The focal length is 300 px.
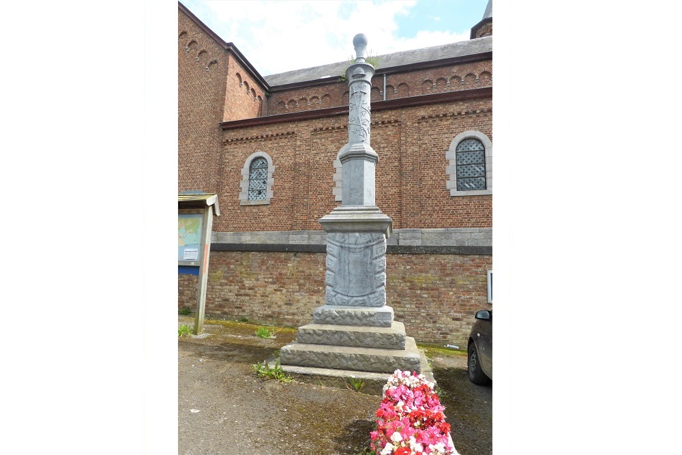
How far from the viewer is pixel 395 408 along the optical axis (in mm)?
2088

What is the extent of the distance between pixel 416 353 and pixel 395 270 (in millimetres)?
4450

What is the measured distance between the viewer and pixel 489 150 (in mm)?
8484

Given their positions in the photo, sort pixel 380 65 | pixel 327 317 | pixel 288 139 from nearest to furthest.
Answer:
1. pixel 327 317
2. pixel 288 139
3. pixel 380 65

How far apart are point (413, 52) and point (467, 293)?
12.7 m

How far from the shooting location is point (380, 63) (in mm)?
14609

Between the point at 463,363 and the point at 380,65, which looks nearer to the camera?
the point at 463,363

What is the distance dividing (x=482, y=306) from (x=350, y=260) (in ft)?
16.1

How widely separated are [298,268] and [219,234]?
342 centimetres

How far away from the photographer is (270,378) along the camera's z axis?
3688mm

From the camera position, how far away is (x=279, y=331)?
26.0 feet

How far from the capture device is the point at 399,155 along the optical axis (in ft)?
30.5

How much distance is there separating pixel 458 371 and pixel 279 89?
14143 millimetres

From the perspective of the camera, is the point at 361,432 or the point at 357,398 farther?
the point at 357,398

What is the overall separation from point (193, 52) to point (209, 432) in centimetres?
1406

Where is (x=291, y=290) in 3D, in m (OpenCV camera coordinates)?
(-1.45, 1.86, 8.89)

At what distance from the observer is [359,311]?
409cm

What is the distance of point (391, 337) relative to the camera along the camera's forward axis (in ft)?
12.4

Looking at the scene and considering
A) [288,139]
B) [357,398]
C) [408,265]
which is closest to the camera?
[357,398]

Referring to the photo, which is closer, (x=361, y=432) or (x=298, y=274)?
(x=361, y=432)

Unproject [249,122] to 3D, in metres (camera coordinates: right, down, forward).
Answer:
(-3.25, -3.72, 10.71)

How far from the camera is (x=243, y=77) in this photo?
502 inches

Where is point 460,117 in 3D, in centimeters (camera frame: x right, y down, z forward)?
(348, -319, 880)
